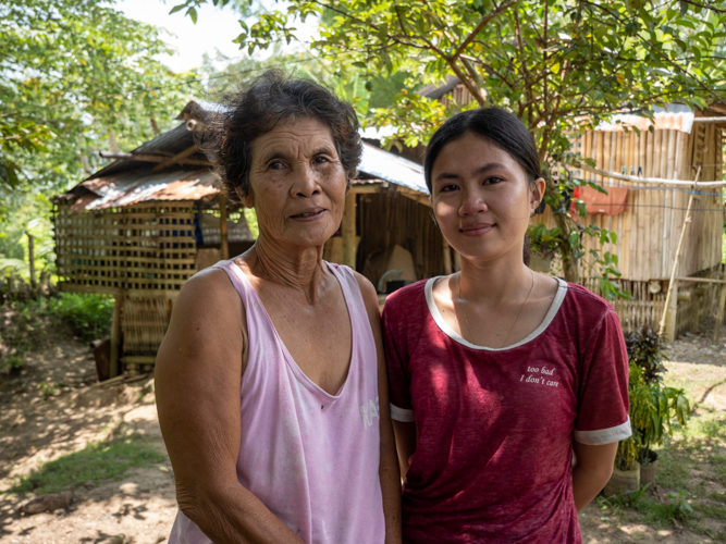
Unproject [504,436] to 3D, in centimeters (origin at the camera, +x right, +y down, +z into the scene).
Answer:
(37, 44, 149)

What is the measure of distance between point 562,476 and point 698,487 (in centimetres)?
412

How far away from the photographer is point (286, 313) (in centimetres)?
157

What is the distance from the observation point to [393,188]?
6887 mm

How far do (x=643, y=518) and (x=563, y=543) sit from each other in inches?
133

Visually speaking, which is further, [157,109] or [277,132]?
[157,109]

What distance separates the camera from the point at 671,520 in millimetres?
4277

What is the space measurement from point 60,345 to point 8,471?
5.10 m

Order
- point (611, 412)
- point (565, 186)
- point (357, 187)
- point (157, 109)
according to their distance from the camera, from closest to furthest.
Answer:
point (611, 412) < point (565, 186) < point (357, 187) < point (157, 109)

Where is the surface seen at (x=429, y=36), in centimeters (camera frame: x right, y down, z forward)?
(44, -155, 371)

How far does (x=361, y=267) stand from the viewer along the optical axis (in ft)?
38.2

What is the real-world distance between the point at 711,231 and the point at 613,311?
12510 millimetres

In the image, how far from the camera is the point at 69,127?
1022 centimetres

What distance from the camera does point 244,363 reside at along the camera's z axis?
1.39m

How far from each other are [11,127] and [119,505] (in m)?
3.12

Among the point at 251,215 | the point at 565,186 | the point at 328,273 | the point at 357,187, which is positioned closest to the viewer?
the point at 328,273

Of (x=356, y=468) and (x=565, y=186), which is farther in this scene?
(x=565, y=186)

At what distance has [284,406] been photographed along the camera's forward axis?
4.58ft

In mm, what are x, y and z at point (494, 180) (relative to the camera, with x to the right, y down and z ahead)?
(369, -258, 1586)

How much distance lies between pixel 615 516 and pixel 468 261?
11.9ft

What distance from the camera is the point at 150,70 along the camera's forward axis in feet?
38.8

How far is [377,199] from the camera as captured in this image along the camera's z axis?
37.6ft
